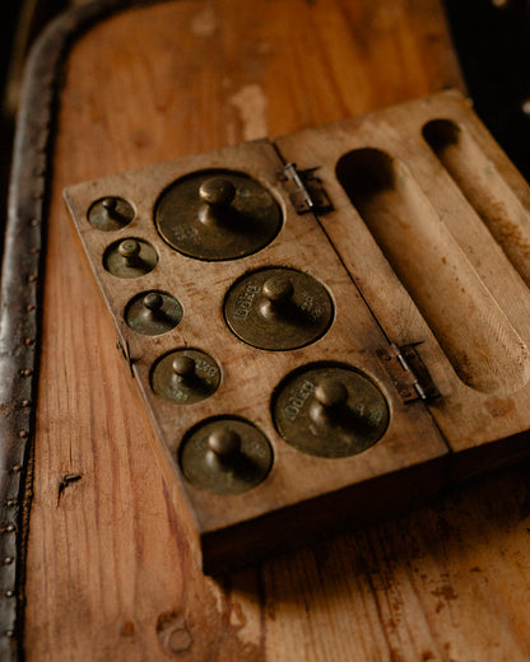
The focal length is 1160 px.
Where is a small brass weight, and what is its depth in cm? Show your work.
Position in the image: (217, 215)
Opposite edges: (154, 214), (280, 217)
Size in the image = sqrt((280 - 154)**2 + (217 - 214)**2) = 126 px
Physical size ~ 3.2 cm
Distance = focal length * physical size / size in the image = 1160 * 3.2 / 126 = 29.5 cm
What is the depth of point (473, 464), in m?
0.263
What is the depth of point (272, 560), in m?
0.263
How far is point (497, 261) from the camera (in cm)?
28.9
